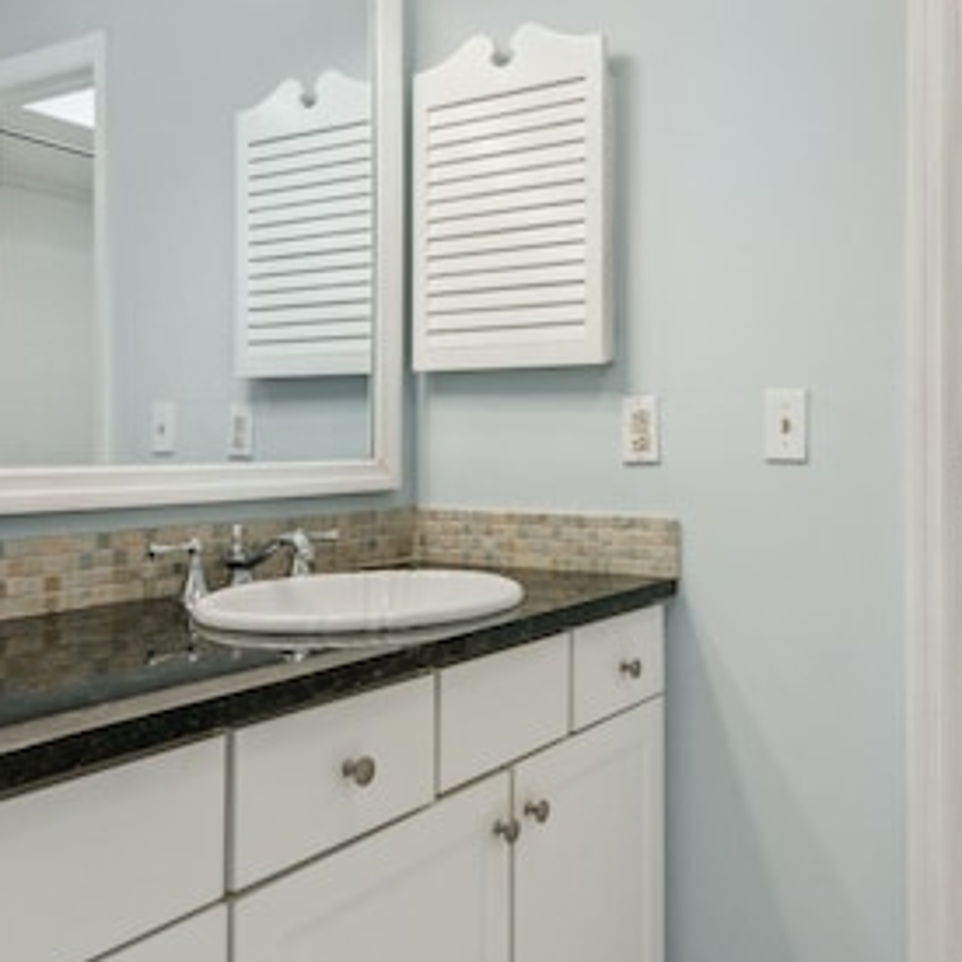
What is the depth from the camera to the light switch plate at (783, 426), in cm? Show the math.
Opposite edges: (786, 387), (785, 464)
Actual size parallel to the image plane ~ 12.3 cm
Apparent size = sqrt((786 - 785)**2 + (464 - 387)**2) = 77 px
Focal length ~ 1000 px
Depth = focal length * actual size / apparent size = 1000 * 12.3 / 77 = 159.7 cm
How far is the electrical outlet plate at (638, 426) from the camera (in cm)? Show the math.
Opposite edges: (640, 394), (640, 465)
Actual size parallel to the image plane ~ 12.2 cm
Apparent size = 465 - 394 = 71 px
Depth = focal length * actual size / apparent size = 1000 * 12.2 / 71 = 171.8 cm
